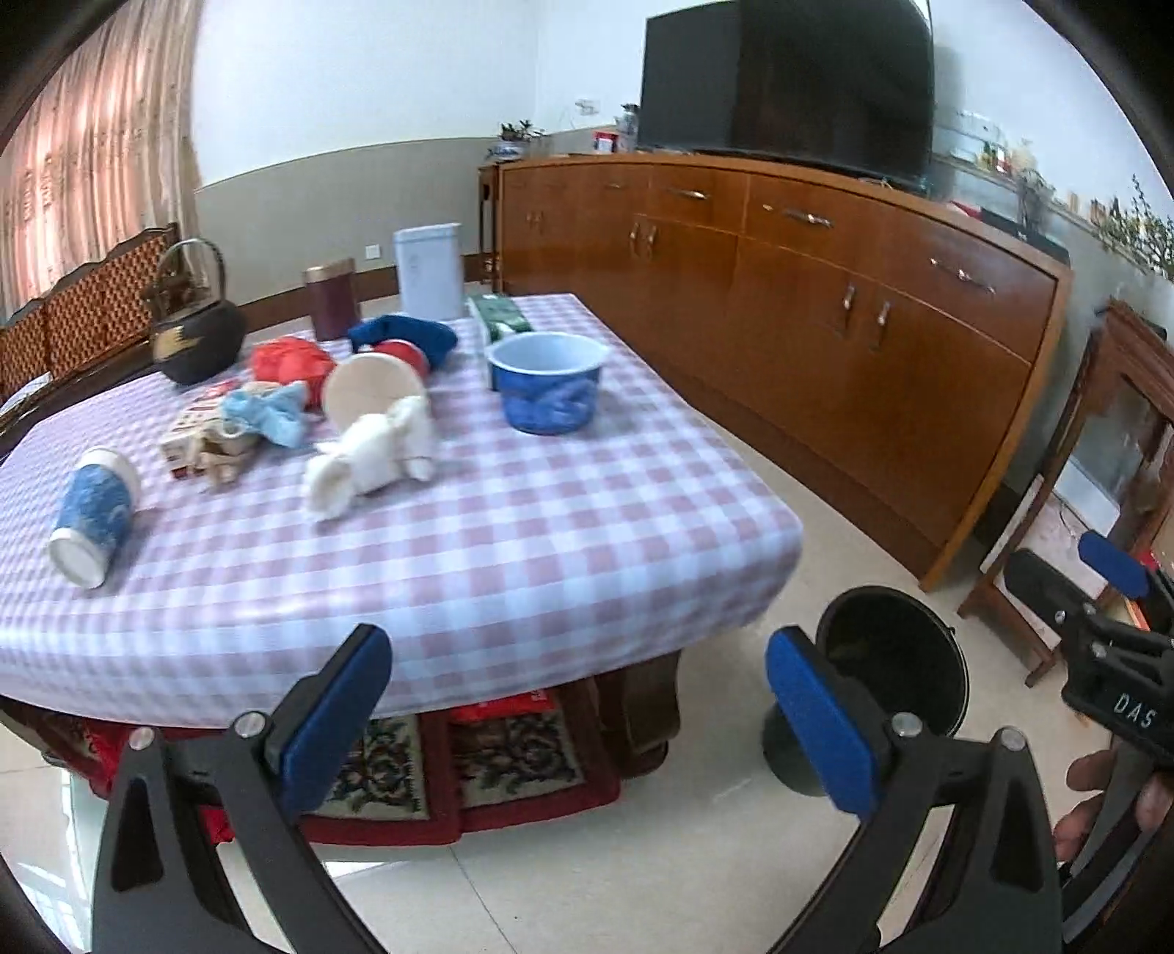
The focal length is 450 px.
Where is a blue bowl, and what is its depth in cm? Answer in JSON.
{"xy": [547, 382], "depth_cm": 27.9}
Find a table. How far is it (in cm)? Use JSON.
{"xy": [456, 529], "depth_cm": 23.5}
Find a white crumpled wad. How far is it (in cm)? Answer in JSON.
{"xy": [366, 458], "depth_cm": 23.7}
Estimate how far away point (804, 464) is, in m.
1.024
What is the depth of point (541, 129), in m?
1.985
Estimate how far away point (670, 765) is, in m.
0.534
